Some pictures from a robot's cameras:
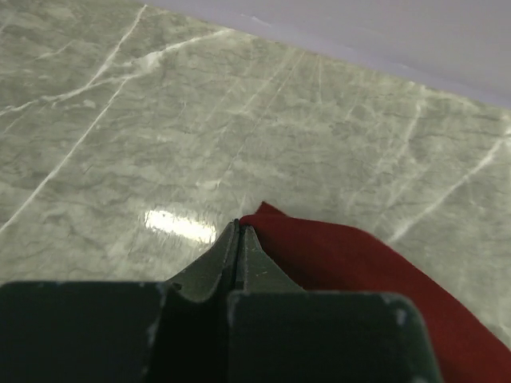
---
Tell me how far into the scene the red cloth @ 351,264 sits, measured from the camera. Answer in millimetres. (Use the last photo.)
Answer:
about 228 millimetres
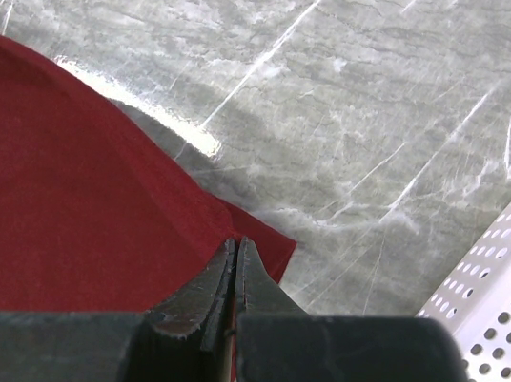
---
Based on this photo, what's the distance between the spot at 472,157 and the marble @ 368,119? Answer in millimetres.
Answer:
about 64 millimetres
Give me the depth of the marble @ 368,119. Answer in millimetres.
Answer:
about 223 millimetres
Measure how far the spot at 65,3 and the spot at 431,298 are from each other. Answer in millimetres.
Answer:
about 284 millimetres
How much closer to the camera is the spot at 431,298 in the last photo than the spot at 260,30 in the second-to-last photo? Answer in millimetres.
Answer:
36 millimetres
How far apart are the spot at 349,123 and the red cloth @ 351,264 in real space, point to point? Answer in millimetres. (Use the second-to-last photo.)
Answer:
about 105 millimetres
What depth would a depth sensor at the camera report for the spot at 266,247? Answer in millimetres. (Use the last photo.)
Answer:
about 225 millimetres
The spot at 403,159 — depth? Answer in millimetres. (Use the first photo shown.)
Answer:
about 234 millimetres
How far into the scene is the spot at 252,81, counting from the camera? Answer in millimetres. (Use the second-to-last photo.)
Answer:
about 235 millimetres
